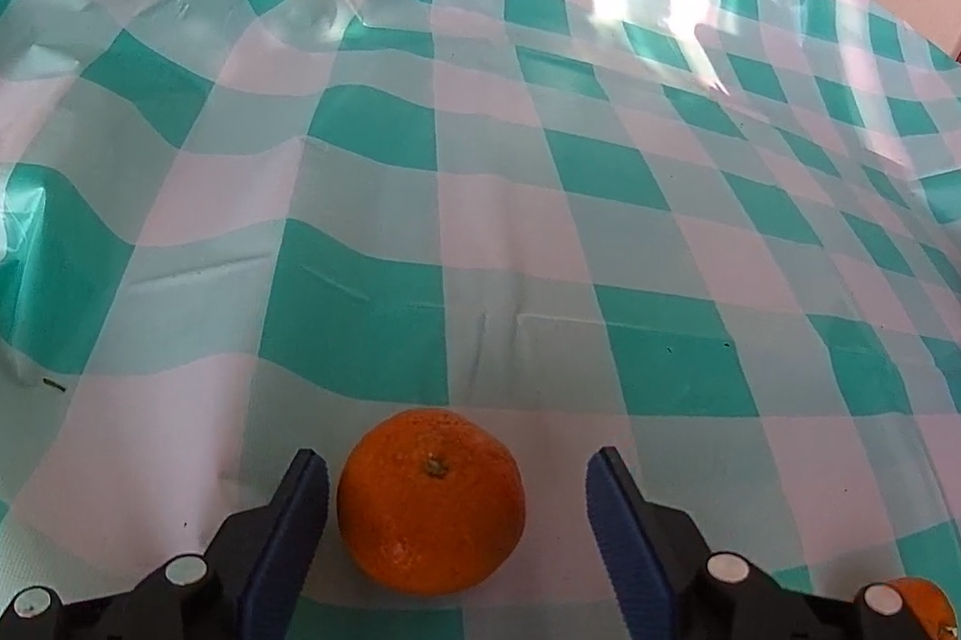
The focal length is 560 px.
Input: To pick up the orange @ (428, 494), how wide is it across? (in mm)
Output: 38
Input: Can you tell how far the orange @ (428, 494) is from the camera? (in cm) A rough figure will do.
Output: 10
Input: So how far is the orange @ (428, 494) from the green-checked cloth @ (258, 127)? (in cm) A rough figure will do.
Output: 19
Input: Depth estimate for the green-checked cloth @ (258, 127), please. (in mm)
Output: 224
